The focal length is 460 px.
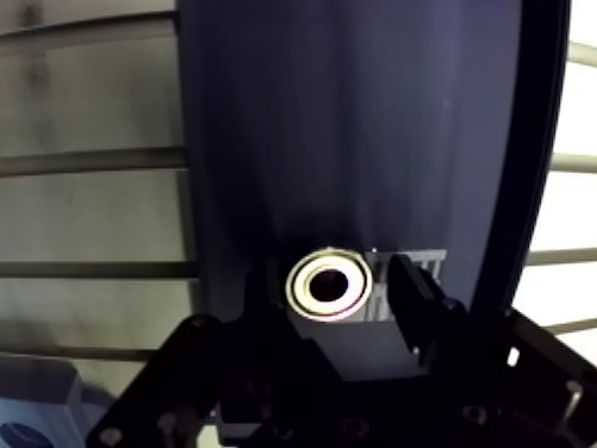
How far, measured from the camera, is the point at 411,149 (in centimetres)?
16.6

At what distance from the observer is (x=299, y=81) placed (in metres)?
0.151

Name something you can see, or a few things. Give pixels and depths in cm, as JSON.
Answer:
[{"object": "dark rectangular tray", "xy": [350, 118], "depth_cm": 15.9}, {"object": "bearing", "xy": [329, 285], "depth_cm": 18.3}]

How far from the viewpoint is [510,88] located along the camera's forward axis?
0.518 ft

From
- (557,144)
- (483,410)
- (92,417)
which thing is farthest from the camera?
(92,417)

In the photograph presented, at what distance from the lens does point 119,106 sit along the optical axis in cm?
15.2

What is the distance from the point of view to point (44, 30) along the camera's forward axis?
5.42 inches

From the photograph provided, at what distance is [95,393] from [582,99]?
279 millimetres

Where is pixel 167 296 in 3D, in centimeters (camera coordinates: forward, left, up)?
(19.2, 5.7, -3.1)

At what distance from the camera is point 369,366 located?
214 millimetres

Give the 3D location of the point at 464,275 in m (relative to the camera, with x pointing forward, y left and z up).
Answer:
(0.195, -0.074, -0.023)

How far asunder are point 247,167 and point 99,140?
56mm

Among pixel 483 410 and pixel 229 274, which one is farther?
pixel 229 274

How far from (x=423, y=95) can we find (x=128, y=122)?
0.352 feet

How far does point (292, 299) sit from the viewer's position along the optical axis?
0.590 ft

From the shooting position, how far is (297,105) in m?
0.155

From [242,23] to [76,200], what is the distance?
9.4cm

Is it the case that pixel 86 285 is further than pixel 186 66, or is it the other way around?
pixel 86 285
